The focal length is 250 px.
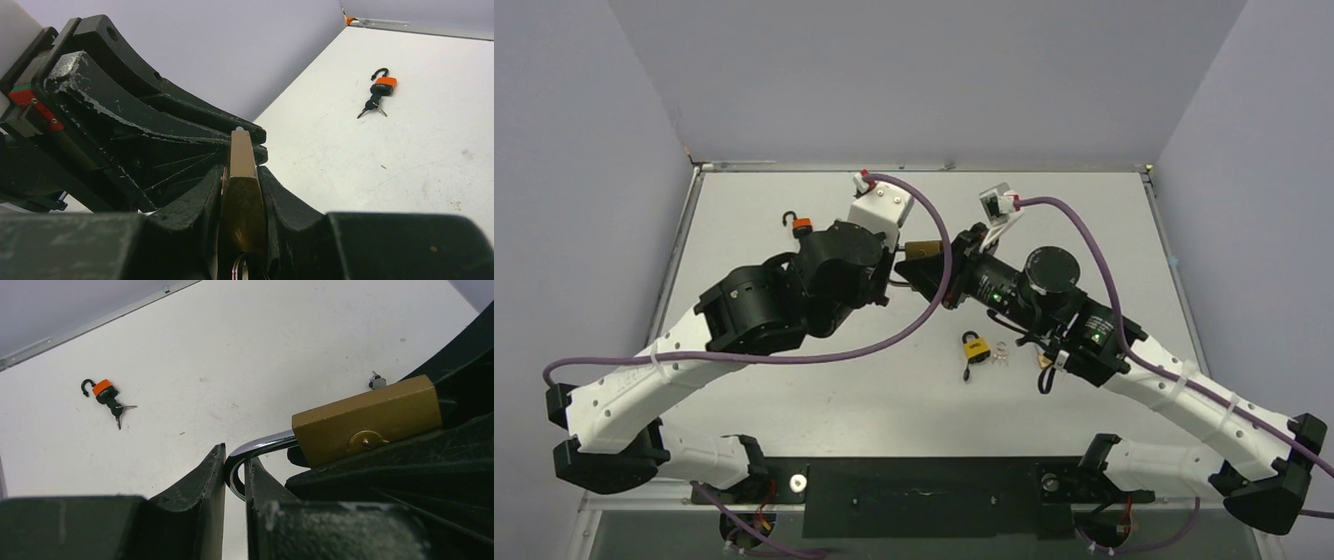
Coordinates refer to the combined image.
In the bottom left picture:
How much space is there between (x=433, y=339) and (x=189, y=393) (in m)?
0.56

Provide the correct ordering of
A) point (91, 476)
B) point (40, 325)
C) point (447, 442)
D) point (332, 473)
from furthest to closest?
point (40, 325), point (91, 476), point (332, 473), point (447, 442)

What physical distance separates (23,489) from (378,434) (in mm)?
691

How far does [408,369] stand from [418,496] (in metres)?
0.55

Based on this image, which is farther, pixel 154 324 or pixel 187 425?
pixel 154 324

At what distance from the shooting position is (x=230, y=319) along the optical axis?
0.60 metres

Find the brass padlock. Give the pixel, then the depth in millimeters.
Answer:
[364, 423], 96 millimeters

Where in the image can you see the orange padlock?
(103, 387)

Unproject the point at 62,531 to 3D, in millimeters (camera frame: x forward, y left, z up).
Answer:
(31, 23, -13)

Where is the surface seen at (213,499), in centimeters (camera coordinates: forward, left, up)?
(9.0, 1.1, -2.7)

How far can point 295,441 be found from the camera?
0.390ft

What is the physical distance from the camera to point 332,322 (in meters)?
0.58

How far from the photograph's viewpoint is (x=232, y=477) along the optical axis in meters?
0.13

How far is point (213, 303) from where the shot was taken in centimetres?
62.2

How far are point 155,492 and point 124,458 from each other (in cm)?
10.2

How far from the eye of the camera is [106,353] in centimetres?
60.7

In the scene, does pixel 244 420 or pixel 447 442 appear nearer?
pixel 447 442

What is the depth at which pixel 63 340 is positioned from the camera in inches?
24.93

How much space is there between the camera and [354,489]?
3.85 inches
